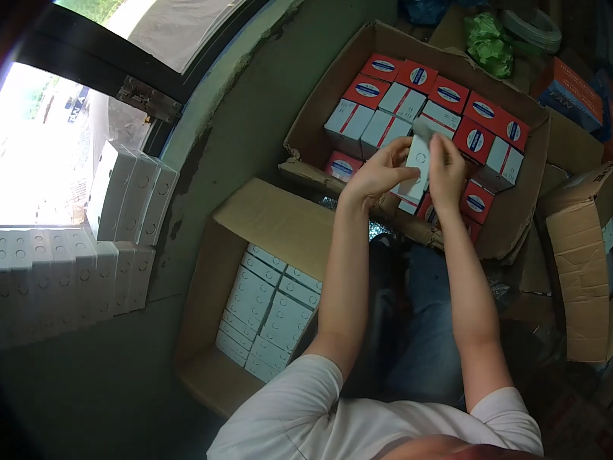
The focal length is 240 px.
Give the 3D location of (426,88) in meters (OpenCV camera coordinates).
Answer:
(0.366, -0.456, 0.579)

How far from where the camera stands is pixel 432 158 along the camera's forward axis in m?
0.293

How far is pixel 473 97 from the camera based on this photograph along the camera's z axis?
528mm

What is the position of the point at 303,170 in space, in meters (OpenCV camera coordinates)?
(-0.009, -0.141, 0.548)

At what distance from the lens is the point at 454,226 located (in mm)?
292

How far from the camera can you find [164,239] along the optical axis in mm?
373

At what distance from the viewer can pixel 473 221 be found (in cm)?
68.1

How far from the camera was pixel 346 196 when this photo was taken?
1.072 ft

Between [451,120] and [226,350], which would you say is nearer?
[451,120]

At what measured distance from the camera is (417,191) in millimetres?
353

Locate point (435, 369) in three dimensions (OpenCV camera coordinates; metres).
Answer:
(0.226, 0.252, 0.323)

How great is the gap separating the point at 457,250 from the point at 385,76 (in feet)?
2.050

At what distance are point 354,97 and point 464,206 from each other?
521 millimetres

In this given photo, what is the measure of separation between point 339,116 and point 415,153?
399 millimetres

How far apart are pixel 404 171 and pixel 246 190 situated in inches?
13.17

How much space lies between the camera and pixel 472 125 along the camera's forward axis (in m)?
0.533

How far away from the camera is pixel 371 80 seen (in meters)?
0.632

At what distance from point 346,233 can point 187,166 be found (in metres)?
0.280

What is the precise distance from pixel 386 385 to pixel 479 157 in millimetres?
665
